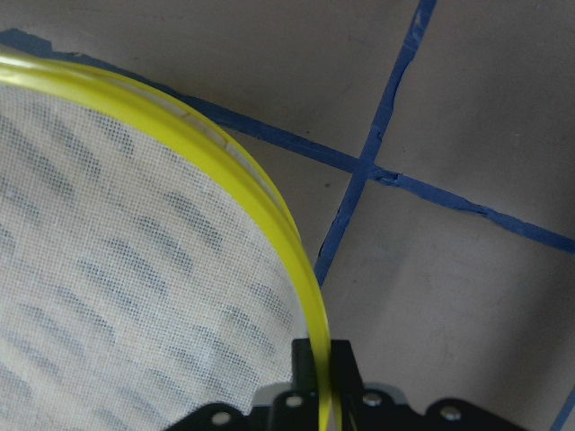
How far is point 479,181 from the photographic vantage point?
0.894ft

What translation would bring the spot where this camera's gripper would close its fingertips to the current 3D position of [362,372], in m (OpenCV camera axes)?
(0.040, 0.053, 0.135)

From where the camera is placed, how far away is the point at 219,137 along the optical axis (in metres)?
0.14

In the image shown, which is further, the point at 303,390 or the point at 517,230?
the point at 517,230

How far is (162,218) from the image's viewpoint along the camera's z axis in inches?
6.07

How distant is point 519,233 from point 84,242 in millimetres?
267

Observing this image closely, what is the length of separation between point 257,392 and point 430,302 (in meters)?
0.20

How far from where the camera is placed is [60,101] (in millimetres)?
136

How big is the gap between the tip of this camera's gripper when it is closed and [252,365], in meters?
0.03

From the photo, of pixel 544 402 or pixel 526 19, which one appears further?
pixel 544 402

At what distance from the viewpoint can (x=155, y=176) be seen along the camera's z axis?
0.490 feet

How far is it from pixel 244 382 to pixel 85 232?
8.7 cm

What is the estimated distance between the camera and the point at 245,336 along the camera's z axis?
16.8 centimetres

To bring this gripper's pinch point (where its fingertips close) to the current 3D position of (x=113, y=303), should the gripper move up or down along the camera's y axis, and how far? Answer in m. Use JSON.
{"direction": "up", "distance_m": 0.023}

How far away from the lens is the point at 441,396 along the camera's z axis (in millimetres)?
309

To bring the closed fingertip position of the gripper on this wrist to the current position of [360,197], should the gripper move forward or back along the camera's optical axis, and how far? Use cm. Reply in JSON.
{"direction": "forward", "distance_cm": 10.4}

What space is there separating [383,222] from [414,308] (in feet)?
0.22

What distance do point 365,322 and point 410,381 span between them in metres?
0.06

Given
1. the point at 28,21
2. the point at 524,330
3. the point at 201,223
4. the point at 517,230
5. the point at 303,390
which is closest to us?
the point at 303,390

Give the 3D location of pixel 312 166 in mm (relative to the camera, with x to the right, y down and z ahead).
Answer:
(14, -30, 255)

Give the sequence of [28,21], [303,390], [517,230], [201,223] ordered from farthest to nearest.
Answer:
[517,230] → [28,21] → [201,223] → [303,390]

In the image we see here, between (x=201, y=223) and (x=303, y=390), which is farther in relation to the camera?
(x=201, y=223)

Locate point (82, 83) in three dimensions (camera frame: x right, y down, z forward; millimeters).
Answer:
(-57, -37, 116)

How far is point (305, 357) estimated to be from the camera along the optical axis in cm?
14.2

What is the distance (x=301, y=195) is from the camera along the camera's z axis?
0.26 metres

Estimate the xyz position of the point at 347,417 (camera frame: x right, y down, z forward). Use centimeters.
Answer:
(1.7, 5.8, 11.9)

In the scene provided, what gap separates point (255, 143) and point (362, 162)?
0.220 ft
